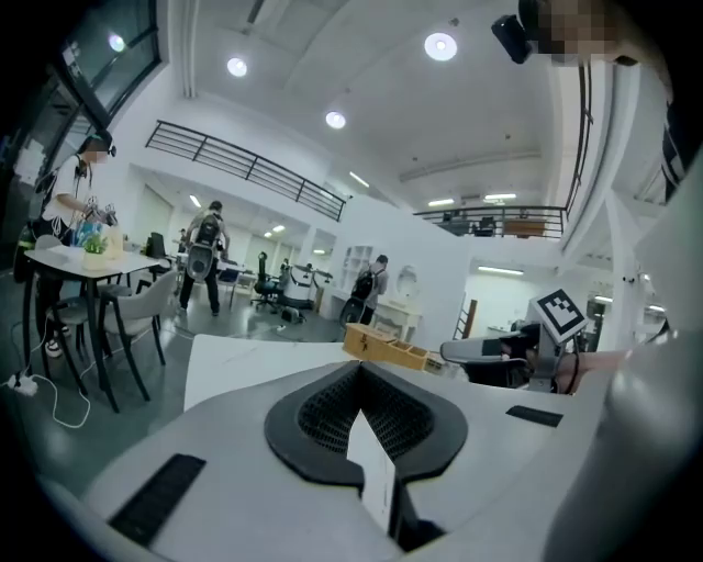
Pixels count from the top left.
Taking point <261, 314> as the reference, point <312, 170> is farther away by one hundred eighty-seven centimetres.
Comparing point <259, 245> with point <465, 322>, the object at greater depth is point <259, 245>.
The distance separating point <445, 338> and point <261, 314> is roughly three hundred twenty-two centimetres.
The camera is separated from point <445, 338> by two hundred thirty-eight centimetres.
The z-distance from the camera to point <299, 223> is four hundred eighty centimetres.
